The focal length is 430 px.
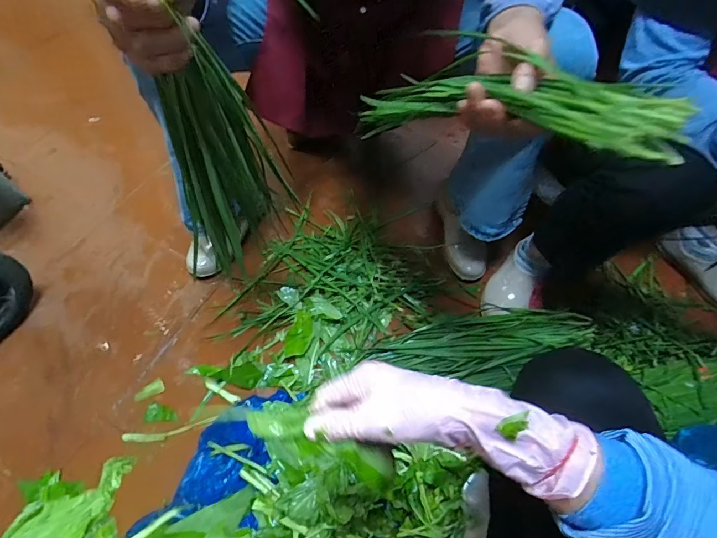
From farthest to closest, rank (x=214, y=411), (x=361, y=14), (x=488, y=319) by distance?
1. (x=488, y=319)
2. (x=214, y=411)
3. (x=361, y=14)

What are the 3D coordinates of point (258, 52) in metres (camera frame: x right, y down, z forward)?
(-0.148, -0.319, 0.628)

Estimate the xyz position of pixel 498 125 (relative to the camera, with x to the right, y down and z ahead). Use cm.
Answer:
(12.5, -12.8, 38.0)

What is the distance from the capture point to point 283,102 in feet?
2.267

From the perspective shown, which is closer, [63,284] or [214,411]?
[214,411]

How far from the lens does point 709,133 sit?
444 millimetres

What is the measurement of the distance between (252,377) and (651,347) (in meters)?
0.689

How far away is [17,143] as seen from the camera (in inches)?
34.51

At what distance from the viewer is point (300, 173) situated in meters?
0.925

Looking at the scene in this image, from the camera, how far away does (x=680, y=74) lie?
0.456 metres

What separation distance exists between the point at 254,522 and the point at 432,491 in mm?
253

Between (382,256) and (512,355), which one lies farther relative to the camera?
(382,256)

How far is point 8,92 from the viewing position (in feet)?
2.793

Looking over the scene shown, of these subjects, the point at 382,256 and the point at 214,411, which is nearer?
the point at 214,411

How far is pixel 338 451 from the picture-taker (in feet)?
1.008

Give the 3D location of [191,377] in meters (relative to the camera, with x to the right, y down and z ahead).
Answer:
(-0.284, 0.183, 0.721)

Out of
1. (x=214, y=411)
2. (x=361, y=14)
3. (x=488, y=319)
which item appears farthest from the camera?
(x=488, y=319)

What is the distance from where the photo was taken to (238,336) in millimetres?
768

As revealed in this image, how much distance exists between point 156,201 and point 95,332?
0.299 metres

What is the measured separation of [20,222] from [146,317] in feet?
1.179

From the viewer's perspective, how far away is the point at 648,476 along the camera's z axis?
0.277 m

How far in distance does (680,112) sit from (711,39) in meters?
0.256

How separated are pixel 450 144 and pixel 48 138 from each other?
0.881 metres
